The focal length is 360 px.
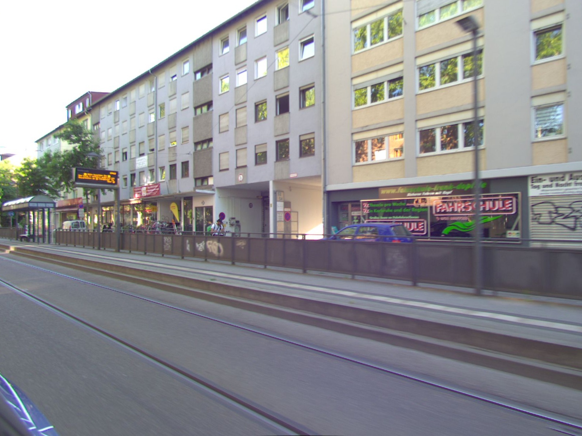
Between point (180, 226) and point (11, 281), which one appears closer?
point (11, 281)

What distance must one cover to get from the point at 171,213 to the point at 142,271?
84.1 feet

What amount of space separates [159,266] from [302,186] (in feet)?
50.4

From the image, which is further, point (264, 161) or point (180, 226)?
point (180, 226)

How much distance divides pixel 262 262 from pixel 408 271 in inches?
167

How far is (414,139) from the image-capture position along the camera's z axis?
1617 cm

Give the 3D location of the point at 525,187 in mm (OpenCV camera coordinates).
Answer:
(8806, -1129, 13311)

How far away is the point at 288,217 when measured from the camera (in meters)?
23.5

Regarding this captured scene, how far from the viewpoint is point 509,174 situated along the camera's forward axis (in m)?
13.5

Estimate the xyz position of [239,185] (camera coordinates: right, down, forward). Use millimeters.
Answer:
(-3559, -2153, 25100)

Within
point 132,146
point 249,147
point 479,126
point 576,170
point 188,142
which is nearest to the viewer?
point 479,126

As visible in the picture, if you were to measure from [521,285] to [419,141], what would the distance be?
1155cm

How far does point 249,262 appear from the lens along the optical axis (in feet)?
33.5

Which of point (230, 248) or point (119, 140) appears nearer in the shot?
point (230, 248)

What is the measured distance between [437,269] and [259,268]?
16.7 feet

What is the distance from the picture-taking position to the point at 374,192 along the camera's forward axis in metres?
17.7

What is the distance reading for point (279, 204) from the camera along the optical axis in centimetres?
2306

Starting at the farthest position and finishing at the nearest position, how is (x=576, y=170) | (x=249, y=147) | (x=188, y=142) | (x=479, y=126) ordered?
(x=188, y=142)
(x=249, y=147)
(x=576, y=170)
(x=479, y=126)

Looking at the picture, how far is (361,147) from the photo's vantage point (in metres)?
18.7

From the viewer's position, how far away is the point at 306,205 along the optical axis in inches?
988

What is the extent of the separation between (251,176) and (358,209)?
27.4 feet

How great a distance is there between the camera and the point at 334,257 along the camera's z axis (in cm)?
818

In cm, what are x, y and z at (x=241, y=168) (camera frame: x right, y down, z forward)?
(-342, -334, 2514)
